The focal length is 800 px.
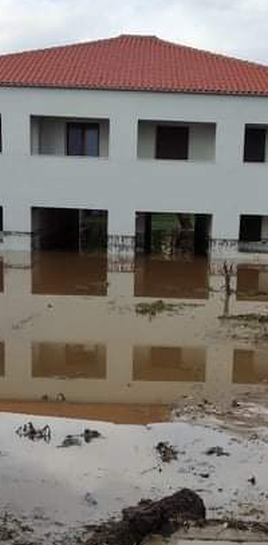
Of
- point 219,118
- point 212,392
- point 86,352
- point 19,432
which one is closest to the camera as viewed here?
point 19,432

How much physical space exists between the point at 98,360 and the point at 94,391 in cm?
194

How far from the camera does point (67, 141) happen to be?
105ft

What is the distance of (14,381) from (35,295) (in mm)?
8484

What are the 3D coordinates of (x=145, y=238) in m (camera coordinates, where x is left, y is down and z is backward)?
(-0.48, -1.37, -32.95)

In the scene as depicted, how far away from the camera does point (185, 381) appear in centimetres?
1177

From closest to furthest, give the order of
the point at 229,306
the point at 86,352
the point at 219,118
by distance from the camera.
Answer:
the point at 86,352 < the point at 229,306 < the point at 219,118

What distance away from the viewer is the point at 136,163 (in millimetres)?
29556

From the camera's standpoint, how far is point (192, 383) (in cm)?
1169

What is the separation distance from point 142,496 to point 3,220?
957 inches

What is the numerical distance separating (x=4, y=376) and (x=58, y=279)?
1129cm

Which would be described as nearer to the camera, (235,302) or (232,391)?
(232,391)

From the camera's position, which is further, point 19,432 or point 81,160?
point 81,160

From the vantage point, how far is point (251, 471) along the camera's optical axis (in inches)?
308

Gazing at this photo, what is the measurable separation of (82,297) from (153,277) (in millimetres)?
5171

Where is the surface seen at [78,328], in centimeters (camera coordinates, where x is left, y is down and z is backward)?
(110, 110, -1584)

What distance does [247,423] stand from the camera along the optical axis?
960cm

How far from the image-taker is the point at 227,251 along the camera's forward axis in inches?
1167

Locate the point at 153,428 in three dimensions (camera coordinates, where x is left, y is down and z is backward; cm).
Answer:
(-23, 185, -934)

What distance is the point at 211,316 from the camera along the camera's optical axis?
17.5 m

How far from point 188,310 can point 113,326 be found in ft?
9.05

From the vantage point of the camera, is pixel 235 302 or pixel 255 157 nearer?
pixel 235 302

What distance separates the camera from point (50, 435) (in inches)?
354
